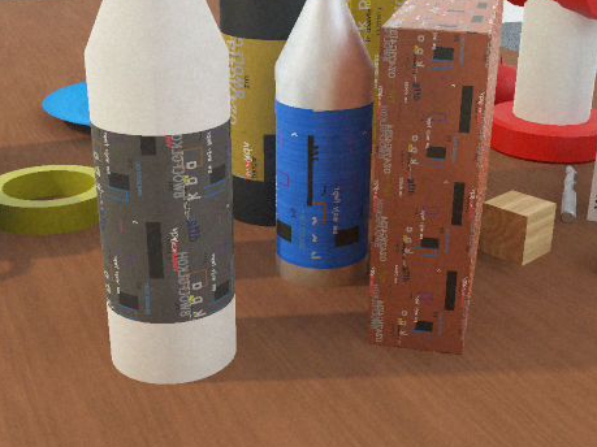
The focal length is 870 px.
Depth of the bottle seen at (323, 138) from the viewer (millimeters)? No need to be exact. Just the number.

581

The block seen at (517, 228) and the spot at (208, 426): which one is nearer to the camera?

spot at (208, 426)

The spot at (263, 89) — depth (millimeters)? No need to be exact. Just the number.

685

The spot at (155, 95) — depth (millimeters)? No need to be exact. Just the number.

443

